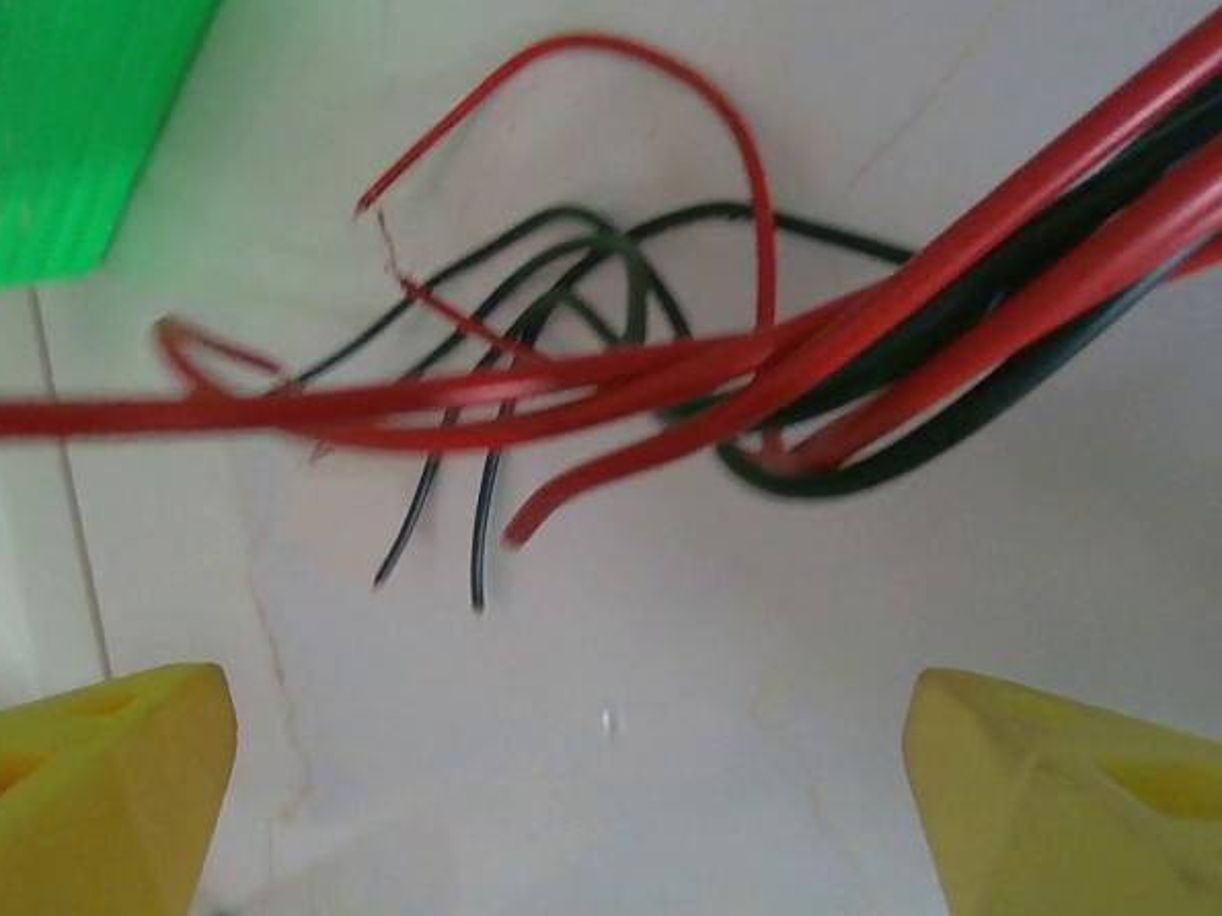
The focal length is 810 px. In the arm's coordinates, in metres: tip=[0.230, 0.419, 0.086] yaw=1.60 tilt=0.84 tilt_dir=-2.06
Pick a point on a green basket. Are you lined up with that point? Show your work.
Green basket: at (52, 37)
Going straight down, the gripper lands at: (846, 585)
Offset right in the picture ≈ -0.234 m
Offset up in the picture ≈ 0.140 m
Picture right, in the arm's axes = (cos(yaw), sin(yaw)) = (cos(1.60), sin(1.60)) = (-0.029, 1.000)
Picture up, in the arm's axes = (-sin(yaw), cos(yaw)) = (-1.000, -0.029)
Move = offset right · picture right + offset up · picture up = -0.234 · (-0.029, 1.000) + 0.140 · (-1.000, -0.029) = (-0.133, -0.238) m
Target = tip + move = (0.230, 0.419) + (-0.133, -0.238) = (0.097, 0.181) m
Length of the move = √((-0.133)² + (-0.238)²) = 0.273 m
Lined up (within 0.02 m)? 0.273 ≥ 0.02, so no
